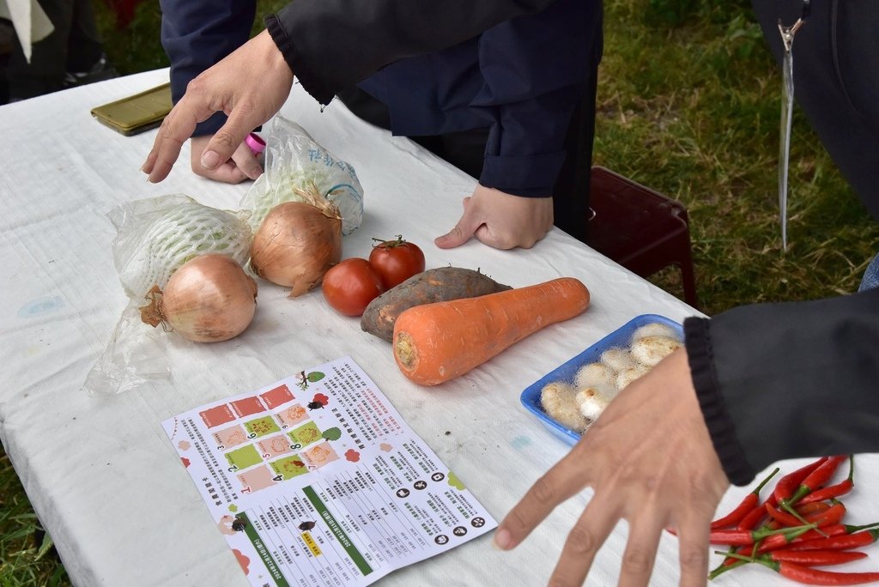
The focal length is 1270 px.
Comparing the black jacket cuff at pixel <714, 402> and the clear plastic bag at pixel <152, 266>, the smaller distance from the camera belongs to the black jacket cuff.
As far as I can tell, the brown onion at pixel <204, 299> is 44.7 inches from the camera.
Looking through the camera, the red chili pepper at pixel <755, 535> is about 37.6 inches away.
